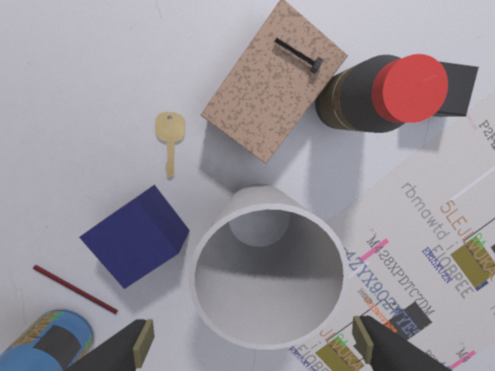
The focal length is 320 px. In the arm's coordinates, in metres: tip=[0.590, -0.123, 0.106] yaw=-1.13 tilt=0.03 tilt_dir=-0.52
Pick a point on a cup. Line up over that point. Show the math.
Cup: at (268, 271)
Going straight down, the gripper lands at: (248, 216)
Gap right in the picture ≈ 0.015 m
Gap up in the picture ≈ -0.031 m
Picture right, in the arm's axes = (cos(yaw), sin(yaw)) = (cos(-1.13), sin(-1.13)) = (0.427, -0.904)
Picture up, in the arm's axes = (-sin(yaw), cos(yaw)) = (0.904, 0.427)
Move = gap right × picture right + gap up × picture up = 0.015 × (0.427, -0.904) + (-0.031) × (0.904, 0.427) = (-0.022, -0.027) m
Target = tip + move = (0.590, -0.123) + (-0.022, -0.027) = (0.568, -0.150) m
Length of the move = √((-0.022)² + (-0.027)²) = 0.035 m
Already lined up (within 0.02 m)? 0.035 ≥ 0.02, so no
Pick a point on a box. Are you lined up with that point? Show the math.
Box: at (273, 82)
Going straight down, the gripper lands at: (248, 216)
Gap right in the picture ≈ 0.017 m
Gap up in the picture ≈ 0.102 m
Picture right, in the arm's axes = (cos(yaw), sin(yaw)) = (cos(-1.13), sin(-1.13)) = (0.427, -0.904)
Picture up, in the arm's axes = (-sin(yaw), cos(yaw)) = (0.904, 0.427)
Move = gap right × picture right + gap up × picture up = 0.017 × (0.427, -0.904) + 0.102 × (0.904, 0.427) = (0.099, 0.028) m
Target = tip + move = (0.590, -0.123) + (0.099, 0.028) = (0.689, -0.095) m
Length of the move = √(0.099² + 0.028²) = 0.103 m
Lined up (within 0.02 m)? 0.103 ≥ 0.02, so no
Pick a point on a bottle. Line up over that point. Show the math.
Bottle: at (383, 94)
Going straight down, the gripper lands at: (248, 216)
Gap right in the picture ≈ 0.062 m
Gap up in the picture ≈ 0.091 m
Picture right, in the arm's axes = (cos(yaw), sin(yaw)) = (cos(-1.13), sin(-1.13)) = (0.427, -0.904)
Picture up, in the arm's axes = (-sin(yaw), cos(yaw)) = (0.904, 0.427)
Move = gap right × picture right + gap up × picture up = 0.062 × (0.427, -0.904) + 0.091 × (0.904, 0.427) = (0.109, -0.017) m
Target = tip + move = (0.590, -0.123) + (0.109, -0.017) = (0.699, -0.140) m
Length of the move = √(0.109² + (-0.017)²) = 0.110 m
Already lined up (within 0.02 m)? 0.110 ≥ 0.02, so no
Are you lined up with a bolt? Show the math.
Bolt: at (303, 57)
Going straight down, the gripper lands at: (248, 216)
Gap right in the picture ≈ 0.035 m
Gap up in the picture ≈ 0.117 m
Picture right, in the arm's axes = (cos(yaw), sin(yaw)) = (cos(-1.13), sin(-1.13)) = (0.427, -0.904)
Picture up, in the arm's axes = (-sin(yaw), cos(yaw)) = (0.904, 0.427)
Move = gap right × picture right + gap up × picture up = 0.035 × (0.427, -0.904) + 0.117 × (0.904, 0.427) = (0.121, 0.018) m
Target = tip + move = (0.590, -0.123) + (0.121, 0.018) = (0.711, -0.105) m
Length of the move = √(0.121² + 0.018²) = 0.122 m
Lined up (within 0.02 m)? 0.122 ≥ 0.02, so no
